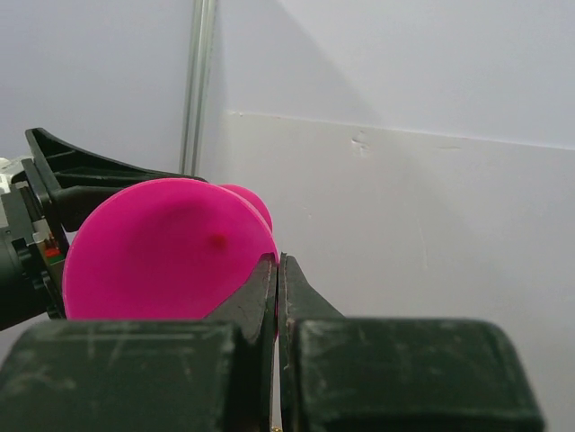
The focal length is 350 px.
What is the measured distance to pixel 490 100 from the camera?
0.41 metres

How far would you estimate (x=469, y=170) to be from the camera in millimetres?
422

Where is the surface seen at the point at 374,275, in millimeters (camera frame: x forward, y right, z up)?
(505, 131, -80)

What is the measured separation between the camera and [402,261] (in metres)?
0.48

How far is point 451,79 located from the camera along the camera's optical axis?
16.94 inches

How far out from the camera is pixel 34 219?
0.653 ft

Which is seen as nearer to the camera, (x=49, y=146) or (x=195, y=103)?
(x=49, y=146)

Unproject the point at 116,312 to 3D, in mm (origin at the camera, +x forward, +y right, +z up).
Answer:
(144, -68, -38)

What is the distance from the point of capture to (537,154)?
37.9 cm

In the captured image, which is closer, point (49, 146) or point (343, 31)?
point (49, 146)

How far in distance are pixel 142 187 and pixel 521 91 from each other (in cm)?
42.7

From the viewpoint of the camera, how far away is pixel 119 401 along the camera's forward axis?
0.098ft

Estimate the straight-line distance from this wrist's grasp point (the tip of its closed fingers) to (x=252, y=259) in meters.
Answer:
0.02

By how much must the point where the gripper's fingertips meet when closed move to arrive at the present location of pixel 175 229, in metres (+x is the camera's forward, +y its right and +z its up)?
(0.008, -0.046, 0.014)

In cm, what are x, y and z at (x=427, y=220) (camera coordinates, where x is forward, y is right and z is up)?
(45.5, 18.7, 0.0)

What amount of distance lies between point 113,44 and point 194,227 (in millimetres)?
576

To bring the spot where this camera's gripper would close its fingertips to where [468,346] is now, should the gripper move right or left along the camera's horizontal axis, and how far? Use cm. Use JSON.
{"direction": "right", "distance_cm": 2.0}

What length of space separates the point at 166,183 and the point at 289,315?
7.5 cm

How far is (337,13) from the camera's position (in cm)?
52.1

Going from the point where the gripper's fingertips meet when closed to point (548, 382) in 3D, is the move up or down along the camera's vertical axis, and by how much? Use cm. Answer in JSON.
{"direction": "down", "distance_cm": 15.9}

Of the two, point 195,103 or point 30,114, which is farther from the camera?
point 195,103

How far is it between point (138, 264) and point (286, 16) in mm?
555

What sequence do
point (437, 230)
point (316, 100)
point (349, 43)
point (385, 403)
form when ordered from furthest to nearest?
point (316, 100) → point (349, 43) → point (437, 230) → point (385, 403)

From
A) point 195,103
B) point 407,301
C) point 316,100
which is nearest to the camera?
point 407,301

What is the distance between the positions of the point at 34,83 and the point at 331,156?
0.46 m

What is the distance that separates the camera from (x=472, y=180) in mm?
421

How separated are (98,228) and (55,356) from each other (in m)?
0.11
